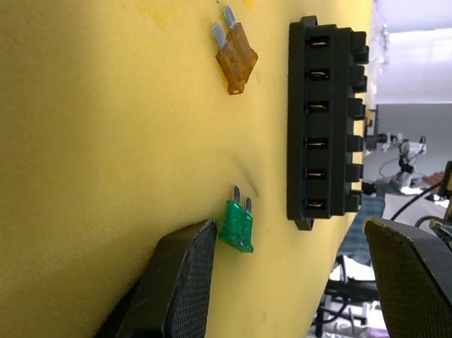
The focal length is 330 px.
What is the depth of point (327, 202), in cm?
16.9
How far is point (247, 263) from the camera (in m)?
0.126
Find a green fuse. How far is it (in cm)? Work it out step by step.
Location: (238, 227)
Endpoints: (234, 186), (235, 249)
Span in the image = √((235 − 234)² + (249 − 186)²) = 63 px
Actual span ≈ 2.1 cm
Depth = focal length × actual span / span in the image = 330 × 2.1 / 63 = 11.0 cm
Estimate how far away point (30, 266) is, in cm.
5.4
